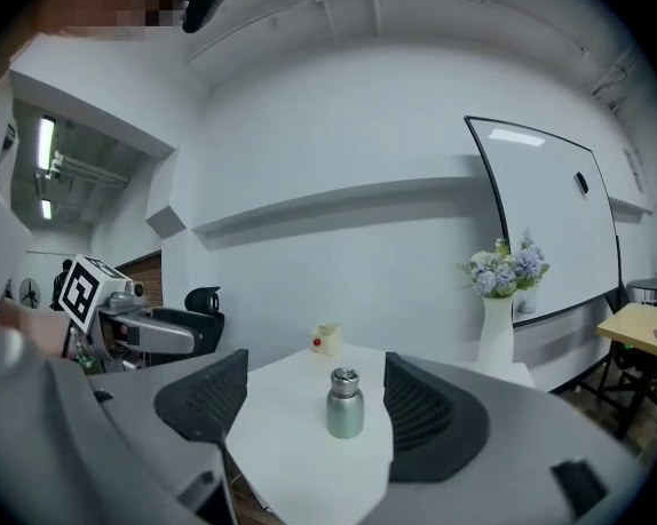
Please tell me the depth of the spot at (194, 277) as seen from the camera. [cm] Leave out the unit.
100.9

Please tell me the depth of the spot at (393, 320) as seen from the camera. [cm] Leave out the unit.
87.7

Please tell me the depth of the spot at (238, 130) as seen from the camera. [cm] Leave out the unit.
100.6

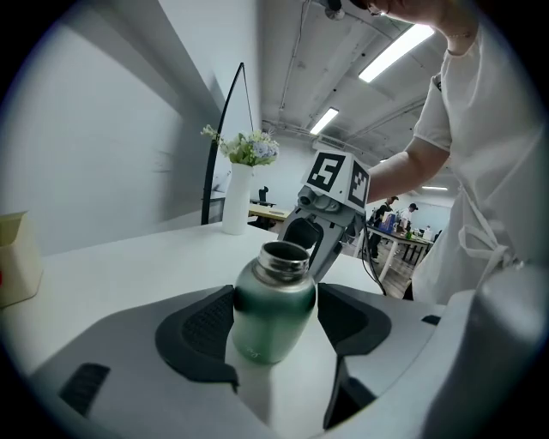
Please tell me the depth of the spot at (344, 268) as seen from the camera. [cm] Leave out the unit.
34.8

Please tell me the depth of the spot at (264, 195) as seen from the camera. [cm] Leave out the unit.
419.2

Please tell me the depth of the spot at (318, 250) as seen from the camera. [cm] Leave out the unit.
17.1

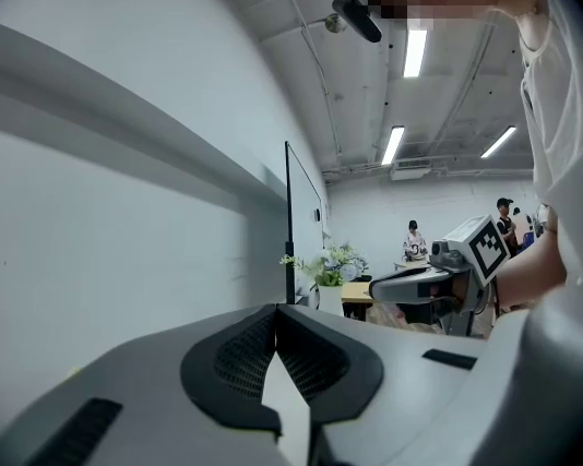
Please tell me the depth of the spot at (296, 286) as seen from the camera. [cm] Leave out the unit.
79.6

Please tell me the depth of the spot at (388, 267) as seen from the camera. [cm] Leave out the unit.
432.4

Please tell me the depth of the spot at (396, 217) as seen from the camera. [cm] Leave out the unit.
438.7

